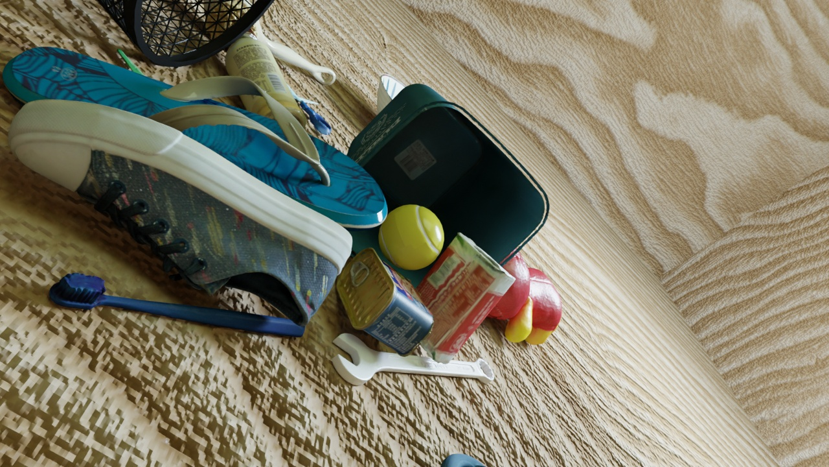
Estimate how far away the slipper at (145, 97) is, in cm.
46.3
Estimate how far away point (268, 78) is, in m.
0.652
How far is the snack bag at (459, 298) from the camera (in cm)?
60.7
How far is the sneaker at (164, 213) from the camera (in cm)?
40.0
